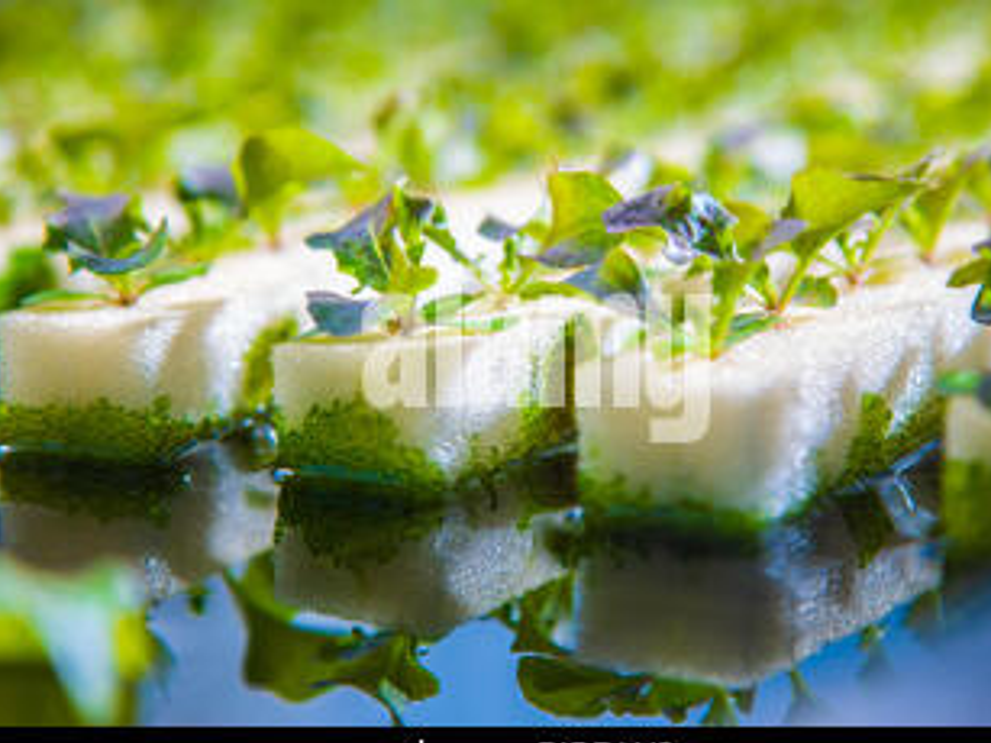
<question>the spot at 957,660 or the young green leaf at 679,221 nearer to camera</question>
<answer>The spot at 957,660</answer>
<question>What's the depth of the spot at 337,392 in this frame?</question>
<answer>Around 26.2 cm</answer>
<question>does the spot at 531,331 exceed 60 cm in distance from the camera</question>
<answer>No</answer>
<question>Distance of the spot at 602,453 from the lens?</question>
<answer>Around 24.9 cm</answer>
